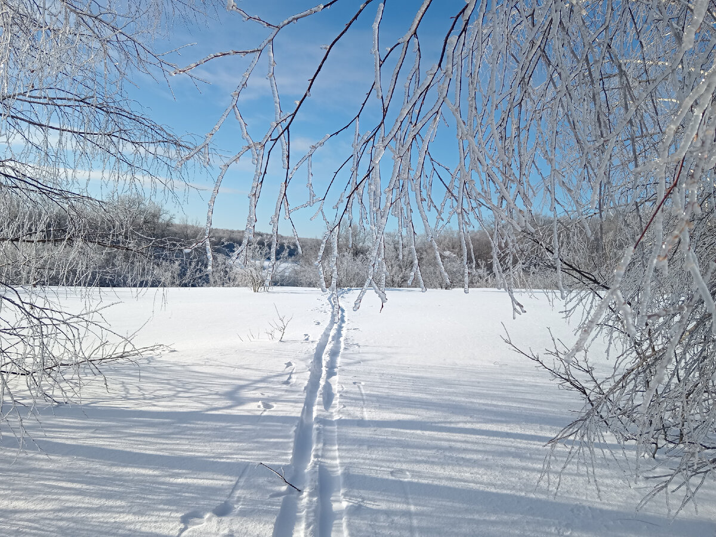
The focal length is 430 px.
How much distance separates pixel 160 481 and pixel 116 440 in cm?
77

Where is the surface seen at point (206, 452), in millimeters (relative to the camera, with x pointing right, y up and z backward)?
(-1039, -1259, -2924)

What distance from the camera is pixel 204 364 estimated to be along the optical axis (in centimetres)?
533

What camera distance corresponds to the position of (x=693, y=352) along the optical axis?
6.72ft

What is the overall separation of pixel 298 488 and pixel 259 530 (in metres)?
0.43

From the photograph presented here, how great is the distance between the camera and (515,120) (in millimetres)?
1490

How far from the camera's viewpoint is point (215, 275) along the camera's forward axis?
19000 mm

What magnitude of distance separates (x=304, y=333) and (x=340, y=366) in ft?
7.88

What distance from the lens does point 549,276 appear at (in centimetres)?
312

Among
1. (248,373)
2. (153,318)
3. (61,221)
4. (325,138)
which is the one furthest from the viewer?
(153,318)

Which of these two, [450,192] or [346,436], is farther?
[346,436]

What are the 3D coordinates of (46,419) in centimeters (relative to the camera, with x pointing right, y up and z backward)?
(-250, -122, -344)

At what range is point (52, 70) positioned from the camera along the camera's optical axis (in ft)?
7.50

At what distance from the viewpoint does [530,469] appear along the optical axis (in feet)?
9.08

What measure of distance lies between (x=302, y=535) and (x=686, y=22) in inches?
110

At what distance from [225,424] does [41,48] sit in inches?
108

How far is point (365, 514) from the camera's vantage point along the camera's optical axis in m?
2.29

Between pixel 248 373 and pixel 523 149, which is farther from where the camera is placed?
pixel 248 373

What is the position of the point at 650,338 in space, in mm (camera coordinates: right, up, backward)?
(1312, -315, -1920)

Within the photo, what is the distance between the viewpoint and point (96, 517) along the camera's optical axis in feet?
7.18

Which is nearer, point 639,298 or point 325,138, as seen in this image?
point 325,138

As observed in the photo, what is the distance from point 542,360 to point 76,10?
19.6ft

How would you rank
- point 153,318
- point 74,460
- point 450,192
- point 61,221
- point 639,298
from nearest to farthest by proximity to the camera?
point 450,192 → point 639,298 → point 74,460 → point 61,221 → point 153,318
